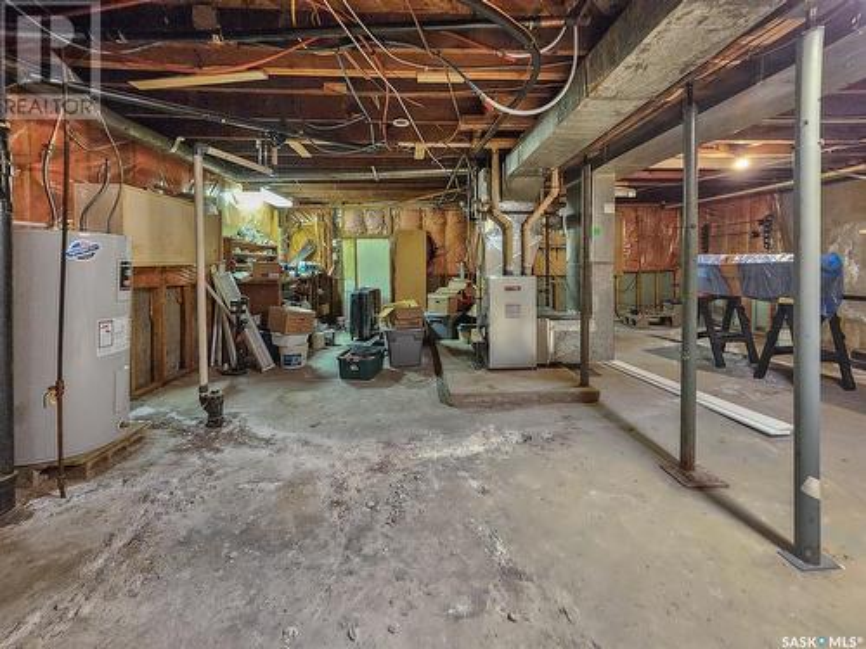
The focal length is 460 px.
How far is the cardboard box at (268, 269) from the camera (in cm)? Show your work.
Opposite edges: (252, 269), (281, 270)
Physical span ≈ 36.6 cm
Span in the image = √((281 − 252)² + (270 − 269)²) = 29 px
Distance from the camera = focal length × physical span / span in the image = 460 × 36.6 / 29 = 580.6 cm
